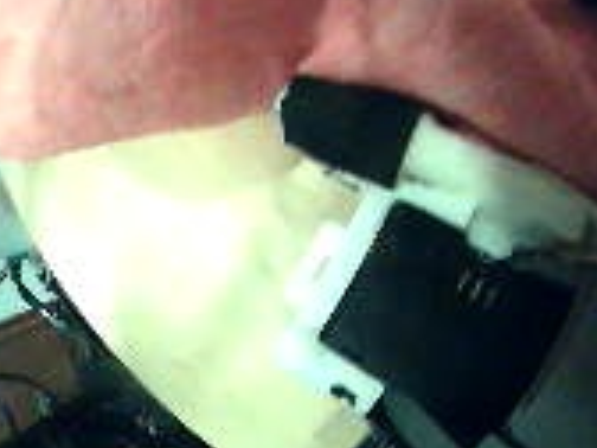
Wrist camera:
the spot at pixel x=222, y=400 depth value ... 11.1 centimeters.
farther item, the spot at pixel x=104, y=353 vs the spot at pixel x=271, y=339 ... The spot at pixel x=104, y=353.
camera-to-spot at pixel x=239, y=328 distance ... 9.6 centimeters.
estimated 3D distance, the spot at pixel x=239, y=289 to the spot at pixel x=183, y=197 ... 4.0 centimeters.
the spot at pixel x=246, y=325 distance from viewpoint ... 9.5 centimeters.
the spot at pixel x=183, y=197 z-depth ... 9.3 centimeters.
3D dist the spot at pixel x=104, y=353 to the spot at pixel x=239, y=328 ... 26.2 centimeters.
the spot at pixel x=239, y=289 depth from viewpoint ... 9.2 centimeters.
